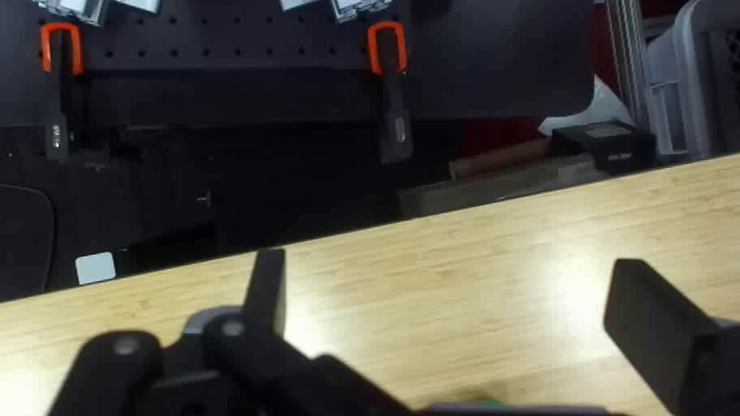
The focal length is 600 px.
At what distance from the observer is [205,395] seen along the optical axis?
0.111m

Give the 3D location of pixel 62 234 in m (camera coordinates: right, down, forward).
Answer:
(-0.751, 0.066, 1.425)

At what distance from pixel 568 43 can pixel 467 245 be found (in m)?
0.240

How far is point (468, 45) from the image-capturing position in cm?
59.3

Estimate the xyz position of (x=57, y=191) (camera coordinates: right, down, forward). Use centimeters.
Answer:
(-75.9, -3.9, 141.3)

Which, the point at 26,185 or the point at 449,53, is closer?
the point at 449,53

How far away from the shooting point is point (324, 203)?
148.0cm

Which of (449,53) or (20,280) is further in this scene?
(20,280)

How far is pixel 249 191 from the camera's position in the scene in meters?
1.470

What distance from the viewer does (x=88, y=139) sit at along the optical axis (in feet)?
1.811

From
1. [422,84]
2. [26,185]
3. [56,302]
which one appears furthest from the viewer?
[26,185]

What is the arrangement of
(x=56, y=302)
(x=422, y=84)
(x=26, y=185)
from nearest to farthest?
(x=56, y=302), (x=422, y=84), (x=26, y=185)

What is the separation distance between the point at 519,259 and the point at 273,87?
0.276m

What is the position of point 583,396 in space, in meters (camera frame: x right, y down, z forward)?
(0.192, 0.170, 0.547)

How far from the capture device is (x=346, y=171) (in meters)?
1.488

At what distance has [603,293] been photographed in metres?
0.544

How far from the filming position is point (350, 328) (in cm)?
52.5

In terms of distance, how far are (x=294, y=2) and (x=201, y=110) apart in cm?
13.3

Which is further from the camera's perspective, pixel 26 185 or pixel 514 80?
pixel 26 185

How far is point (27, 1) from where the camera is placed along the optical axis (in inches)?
20.87

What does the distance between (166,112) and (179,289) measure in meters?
0.166

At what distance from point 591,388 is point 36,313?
50.0cm

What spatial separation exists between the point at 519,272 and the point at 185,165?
1.100 meters
